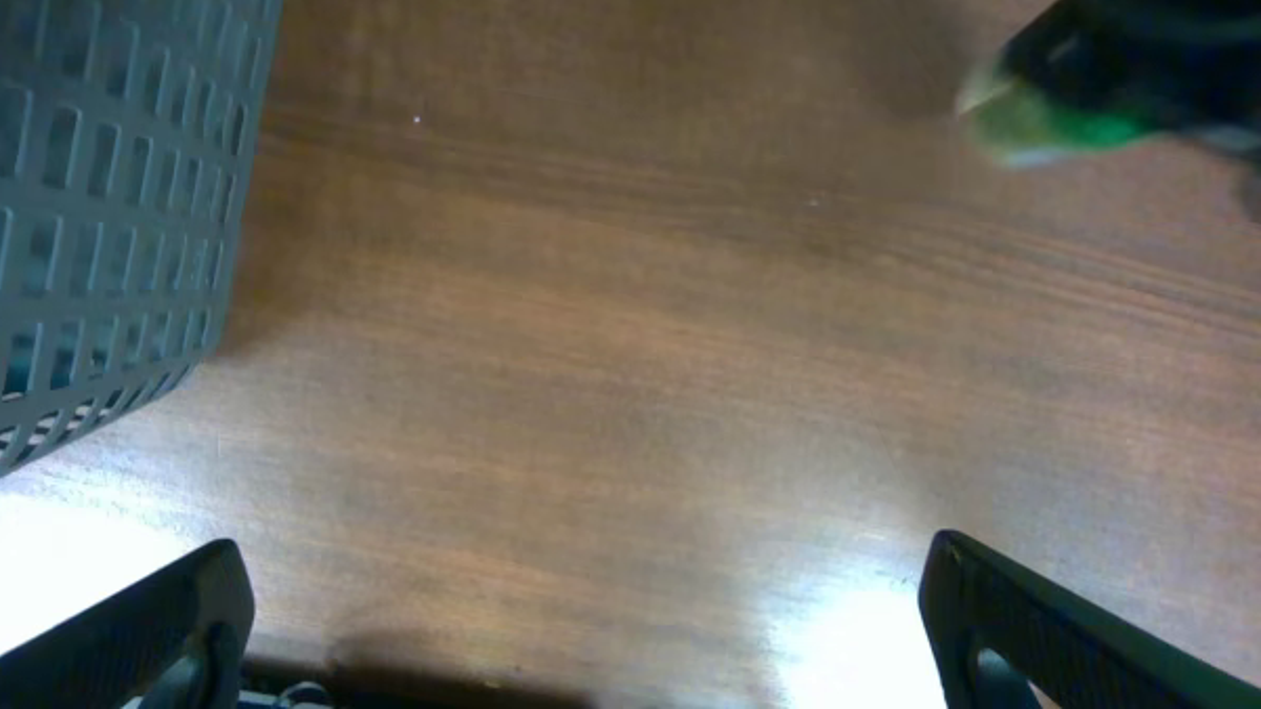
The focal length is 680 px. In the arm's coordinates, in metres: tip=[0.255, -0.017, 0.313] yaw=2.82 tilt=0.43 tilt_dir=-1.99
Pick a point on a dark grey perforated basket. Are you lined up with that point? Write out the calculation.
Dark grey perforated basket: at (97, 55)
Going straight down, the gripper lands at: (568, 374)
Gap right in the image ≈ -0.163 m
Gap up in the image ≈ 0.124 m
Image right, in the arm's axes = (cos(yaw), sin(yaw)) = (cos(2.82), sin(2.82)) = (-0.949, 0.316)
Image up, in the arm's axes = (-sin(yaw), cos(yaw)) = (-0.316, -0.949)
Move = gap right × image right + gap up × image up = -0.163 × (-0.949, 0.316) + 0.124 × (-0.316, -0.949) = (0.116, -0.169) m
Target = tip + move = (0.255, -0.017) + (0.116, -0.169) = (0.371, -0.186) m
Length of the move = √(0.116² + (-0.169)²) = 0.205 m
Lined up (within 0.02 m)? 0.205 ≥ 0.02, so no
